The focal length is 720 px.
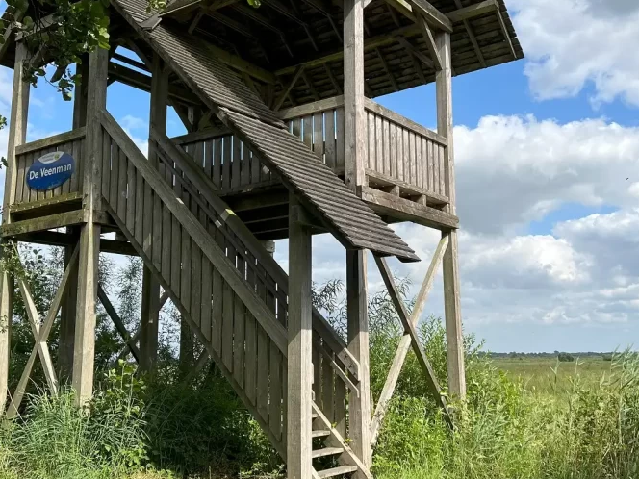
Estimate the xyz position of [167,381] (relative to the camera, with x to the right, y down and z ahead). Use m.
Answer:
(-2.20, 2.05, 10.76)

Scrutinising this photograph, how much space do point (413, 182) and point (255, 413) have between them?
11.5ft

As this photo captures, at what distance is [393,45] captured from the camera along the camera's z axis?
12.0m

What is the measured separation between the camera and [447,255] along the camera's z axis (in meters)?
10.0

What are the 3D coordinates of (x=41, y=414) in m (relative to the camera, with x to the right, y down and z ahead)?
(-3.27, 2.05, 8.80)

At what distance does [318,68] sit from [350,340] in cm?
584

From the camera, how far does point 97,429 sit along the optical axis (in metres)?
8.62

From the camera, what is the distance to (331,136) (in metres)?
8.58

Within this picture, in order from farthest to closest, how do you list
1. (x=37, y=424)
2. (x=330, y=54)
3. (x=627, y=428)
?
1. (x=330, y=54)
2. (x=37, y=424)
3. (x=627, y=428)

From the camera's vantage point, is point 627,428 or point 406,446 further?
point 406,446

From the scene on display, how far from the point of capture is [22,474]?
327 inches

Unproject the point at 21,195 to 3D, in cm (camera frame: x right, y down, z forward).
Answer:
(-446, -67, 1099)

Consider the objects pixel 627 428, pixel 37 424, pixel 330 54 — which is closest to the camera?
pixel 627 428

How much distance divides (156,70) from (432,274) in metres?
4.77

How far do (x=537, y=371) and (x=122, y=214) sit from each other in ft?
19.2

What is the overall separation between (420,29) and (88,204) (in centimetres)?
525

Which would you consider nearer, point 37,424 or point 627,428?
point 627,428

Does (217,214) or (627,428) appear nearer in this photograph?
(627,428)

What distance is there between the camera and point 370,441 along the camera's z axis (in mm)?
8329

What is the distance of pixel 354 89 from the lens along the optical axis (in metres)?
8.27

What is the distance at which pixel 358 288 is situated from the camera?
8.57 m

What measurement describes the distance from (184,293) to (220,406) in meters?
2.14

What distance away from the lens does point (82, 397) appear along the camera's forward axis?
30.1ft
